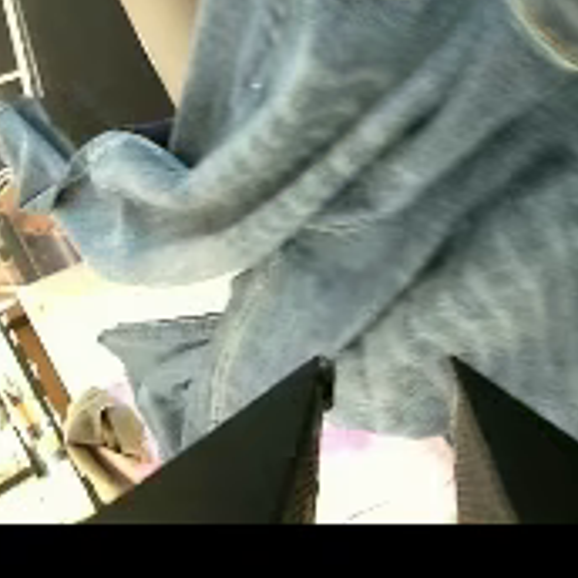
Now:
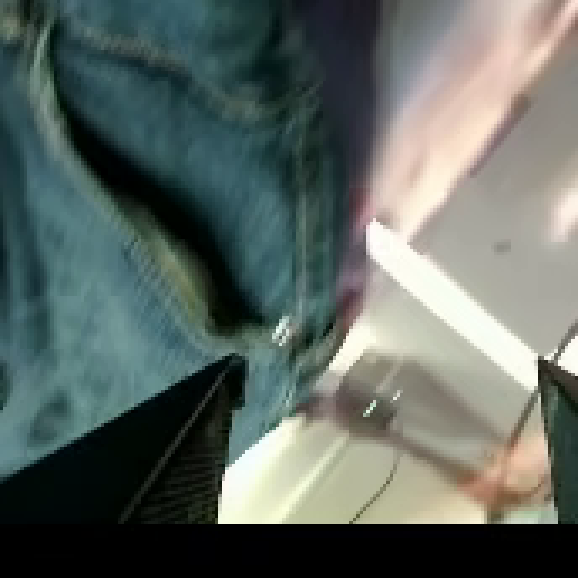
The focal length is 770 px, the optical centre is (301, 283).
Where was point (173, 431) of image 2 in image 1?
on the gripper
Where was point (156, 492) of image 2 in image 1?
on the gripper
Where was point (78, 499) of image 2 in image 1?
on the gripper
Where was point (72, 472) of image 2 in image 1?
on the gripper
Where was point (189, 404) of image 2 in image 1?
on the gripper
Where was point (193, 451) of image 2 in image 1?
on the gripper
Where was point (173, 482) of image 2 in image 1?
on the gripper
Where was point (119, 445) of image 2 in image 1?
on the gripper
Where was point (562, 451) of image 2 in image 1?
on the gripper
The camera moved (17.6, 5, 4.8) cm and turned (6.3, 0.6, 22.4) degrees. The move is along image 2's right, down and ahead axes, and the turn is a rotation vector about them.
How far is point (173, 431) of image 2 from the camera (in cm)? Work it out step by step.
In image 1: it moves with the camera, so can't triangulate
Depth ~ 12.7 cm
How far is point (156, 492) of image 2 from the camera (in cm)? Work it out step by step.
In image 1: it moves with the camera, so can't triangulate
Depth ~ 12.0 cm
